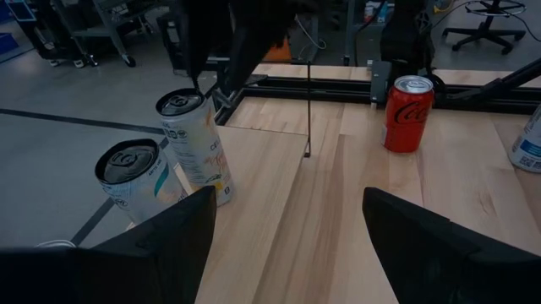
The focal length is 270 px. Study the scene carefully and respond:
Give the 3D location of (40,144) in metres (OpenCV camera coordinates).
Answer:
(-1.939, -0.085, 2.269)

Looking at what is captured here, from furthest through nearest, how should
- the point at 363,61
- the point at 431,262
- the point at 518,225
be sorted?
the point at 363,61 > the point at 518,225 > the point at 431,262

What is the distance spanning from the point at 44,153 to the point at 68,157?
0.26 metres

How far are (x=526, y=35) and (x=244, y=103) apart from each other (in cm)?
352.6

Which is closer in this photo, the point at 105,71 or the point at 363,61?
the point at 363,61

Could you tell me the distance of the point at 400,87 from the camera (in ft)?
1.37

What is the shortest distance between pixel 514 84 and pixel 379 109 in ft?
0.76

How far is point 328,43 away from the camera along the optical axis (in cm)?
322.7

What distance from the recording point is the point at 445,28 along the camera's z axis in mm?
3087

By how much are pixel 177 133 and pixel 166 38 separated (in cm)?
301.2

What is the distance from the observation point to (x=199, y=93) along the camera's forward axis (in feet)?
0.98

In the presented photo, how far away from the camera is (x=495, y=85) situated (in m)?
0.51

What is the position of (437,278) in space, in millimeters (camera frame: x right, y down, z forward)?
(42, 31, 69)

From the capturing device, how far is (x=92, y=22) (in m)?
3.49

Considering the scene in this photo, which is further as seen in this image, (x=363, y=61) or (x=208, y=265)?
(x=363, y=61)

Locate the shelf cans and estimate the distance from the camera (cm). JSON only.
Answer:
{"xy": [139, 181], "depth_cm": 22.0}

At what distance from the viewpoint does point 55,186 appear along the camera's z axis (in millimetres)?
1845

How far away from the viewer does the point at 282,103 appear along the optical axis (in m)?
0.65
